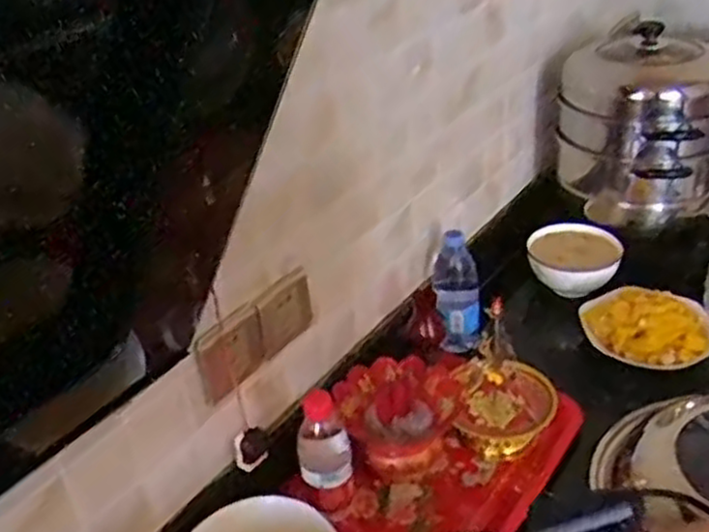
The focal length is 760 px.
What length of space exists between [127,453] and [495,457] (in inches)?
19.25

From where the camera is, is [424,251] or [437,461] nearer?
[437,461]

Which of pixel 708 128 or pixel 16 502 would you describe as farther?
pixel 708 128

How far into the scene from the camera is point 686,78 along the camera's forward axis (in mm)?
1294

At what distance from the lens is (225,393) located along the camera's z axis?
84.5 cm

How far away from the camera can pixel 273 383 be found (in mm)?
929

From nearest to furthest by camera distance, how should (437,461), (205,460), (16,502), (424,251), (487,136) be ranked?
(16,502) < (205,460) < (437,461) < (424,251) < (487,136)

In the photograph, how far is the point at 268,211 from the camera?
836 mm

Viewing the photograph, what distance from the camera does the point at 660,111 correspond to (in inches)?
48.34

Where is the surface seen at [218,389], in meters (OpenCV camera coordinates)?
(-0.149, 0.135, 0.835)

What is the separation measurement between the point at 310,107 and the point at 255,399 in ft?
1.14

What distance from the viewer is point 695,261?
138.8 cm

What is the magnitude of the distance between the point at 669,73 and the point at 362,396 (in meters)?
0.80

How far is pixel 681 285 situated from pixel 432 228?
609 millimetres

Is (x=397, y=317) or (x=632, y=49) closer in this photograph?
(x=397, y=317)

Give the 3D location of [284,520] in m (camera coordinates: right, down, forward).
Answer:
(-0.075, 0.273, 0.824)

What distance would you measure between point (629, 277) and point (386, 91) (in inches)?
28.67

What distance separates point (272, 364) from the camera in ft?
3.02

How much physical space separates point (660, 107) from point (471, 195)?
0.33 metres

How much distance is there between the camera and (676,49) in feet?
4.09

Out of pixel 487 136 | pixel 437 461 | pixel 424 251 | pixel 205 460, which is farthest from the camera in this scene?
pixel 487 136

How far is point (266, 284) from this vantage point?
2.821ft

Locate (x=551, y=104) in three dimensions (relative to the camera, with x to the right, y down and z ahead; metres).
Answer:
(0.344, -0.281, 1.322)
